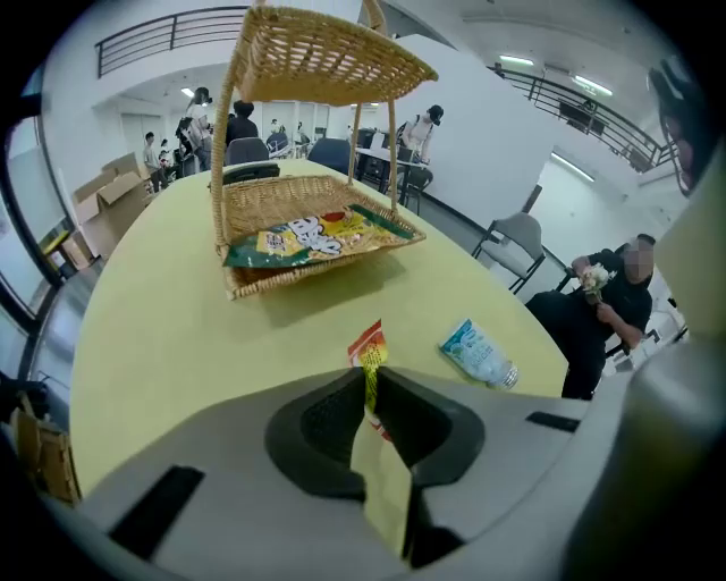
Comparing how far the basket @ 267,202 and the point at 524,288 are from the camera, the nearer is the basket @ 267,202.
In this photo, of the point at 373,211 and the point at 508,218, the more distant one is the point at 508,218.
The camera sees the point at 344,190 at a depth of 0.301 metres.
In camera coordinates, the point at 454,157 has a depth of 2.423 metres.
